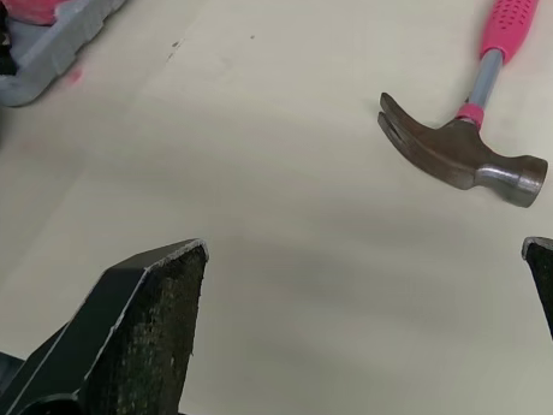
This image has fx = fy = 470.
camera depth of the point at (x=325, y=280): 6.5 inches
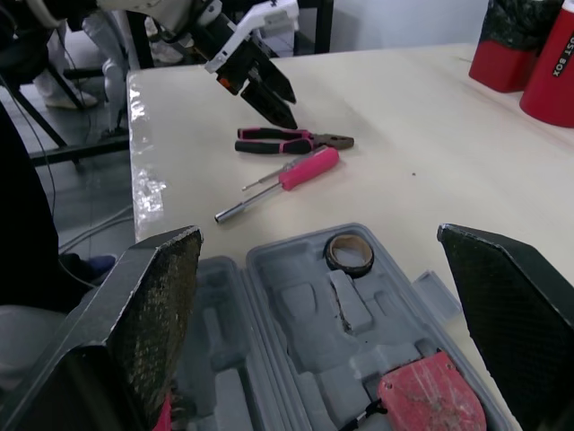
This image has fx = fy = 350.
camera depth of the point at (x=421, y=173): 17.2 inches
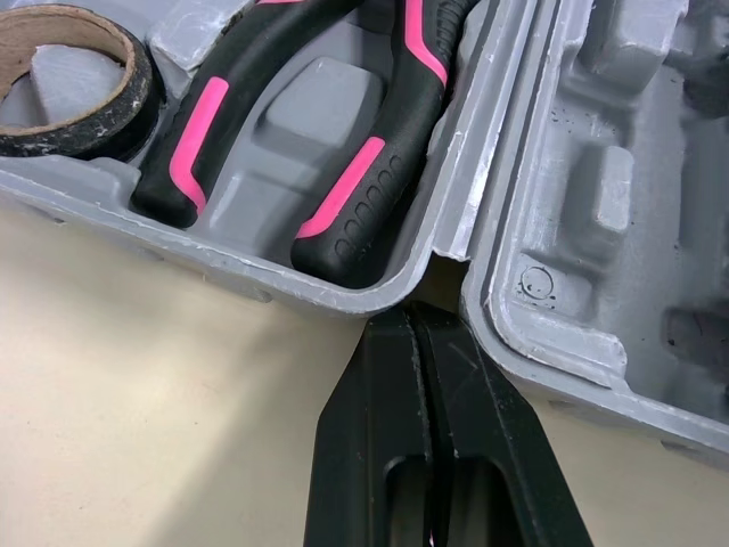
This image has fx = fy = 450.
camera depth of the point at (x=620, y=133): 4.5 inches
